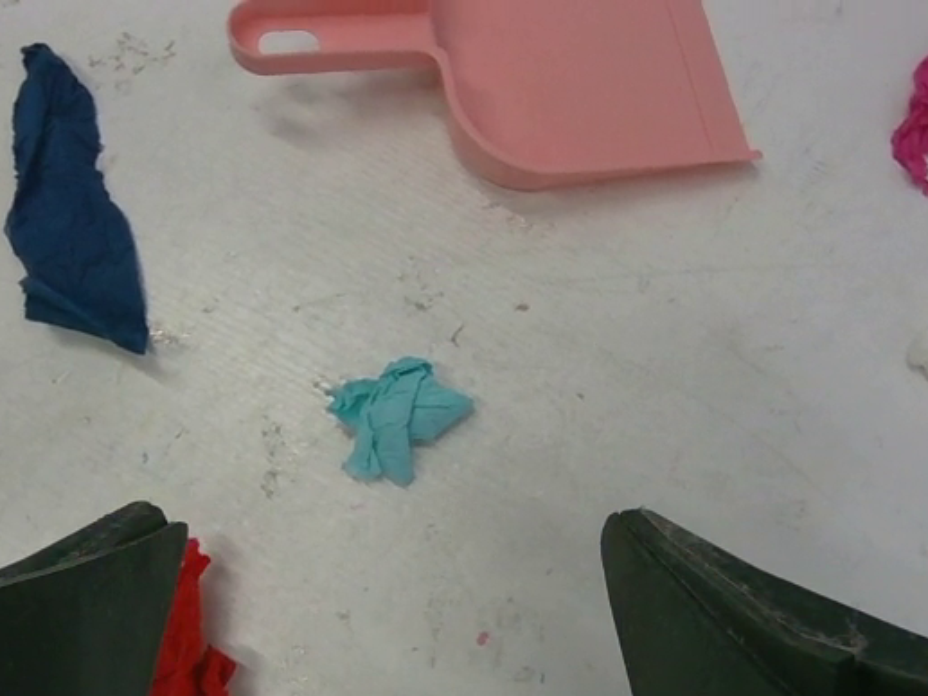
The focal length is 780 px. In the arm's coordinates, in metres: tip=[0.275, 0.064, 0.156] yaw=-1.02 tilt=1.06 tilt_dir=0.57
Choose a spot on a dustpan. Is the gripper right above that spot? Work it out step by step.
Dustpan: pixel (545, 81)
Where the gripper would land: (405, 553)
Offset right in the image: about 0.060 m
Offset up in the image: about 0.198 m
Image right, in the arm's axes = (cos(yaw), sin(yaw)) = (cos(-1.02), sin(-1.02)) = (0.523, -0.852)
Image up, in the arm's axes = (-sin(yaw), cos(yaw)) = (0.852, 0.523)
Move = offset right * image right + offset up * image up = 0.060 * (0.523, -0.852) + 0.198 * (0.852, 0.523) = (0.200, 0.052) m
New position = tip + move = (0.275, 0.064) + (0.200, 0.052) = (0.475, 0.116) m
Distance to move = sqrt(0.200^2 + 0.052^2) = 0.207 m
Lined up (within 0.02 m)? 0.207 >= 0.02, so no
